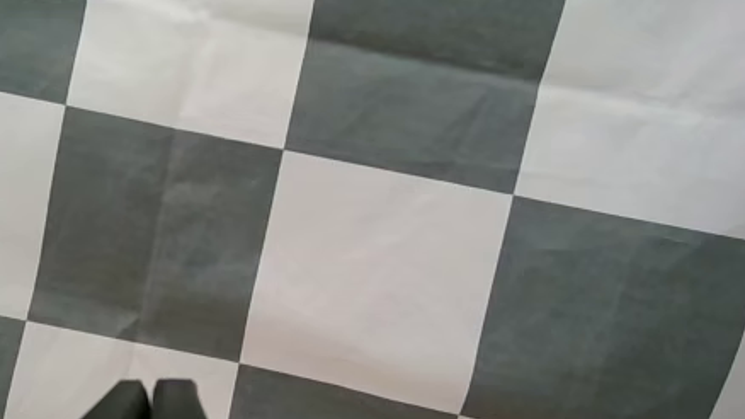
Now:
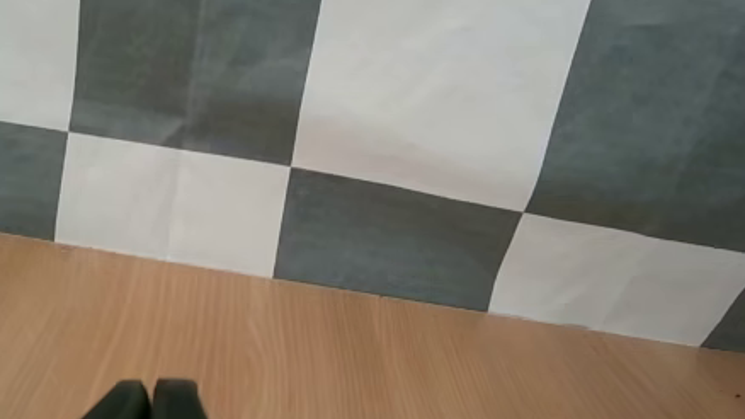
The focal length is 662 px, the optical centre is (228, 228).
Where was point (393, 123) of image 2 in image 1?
[335, 326]
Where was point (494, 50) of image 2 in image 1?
[424, 264]
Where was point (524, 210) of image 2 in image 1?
[459, 413]
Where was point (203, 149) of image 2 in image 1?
[155, 343]
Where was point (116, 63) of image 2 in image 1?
[78, 260]
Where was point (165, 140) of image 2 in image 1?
[120, 333]
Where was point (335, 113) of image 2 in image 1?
[282, 315]
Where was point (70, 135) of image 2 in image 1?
[28, 324]
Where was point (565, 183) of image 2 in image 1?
[495, 388]
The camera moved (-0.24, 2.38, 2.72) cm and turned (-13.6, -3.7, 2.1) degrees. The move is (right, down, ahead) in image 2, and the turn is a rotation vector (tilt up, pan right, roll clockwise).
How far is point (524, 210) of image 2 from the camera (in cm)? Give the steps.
In image 1: (459, 413)
Lens distortion: small
Corrected for the turn = (459, 413) rotated by (13.6, 3.7, -2.1) degrees = (503, 245)
Parallax in y = 245 - 210 = 35 px
Pixels from centre = 245 - 228 = 17 px
Depth = (focal length × move down - pixels from centre × move ahead) / parallax = (662 × 2.38 - 17 × 2.72) / 35 = (1575.56 - 46.24) / 35 = 1529.32 / 35 = 43.7 cm
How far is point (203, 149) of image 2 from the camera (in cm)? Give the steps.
In image 1: (155, 343)
Lens distortion: small
Corrected for the turn = (155, 343) rotated by (13.6, 3.7, -2.1) degrees = (200, 186)
Parallax in y = 186 - 149 = 37 px
Pixels from centre = 186 - 228 = -42 px
Depth = (focal length × move down - pixels from centre × move ahead) / parallax = (662 × 2.38 - (-42) × 2.72) / 37 = (1575.56 - (-114.24)) / 37 = 1689.8 / 37 = 45.7 cm
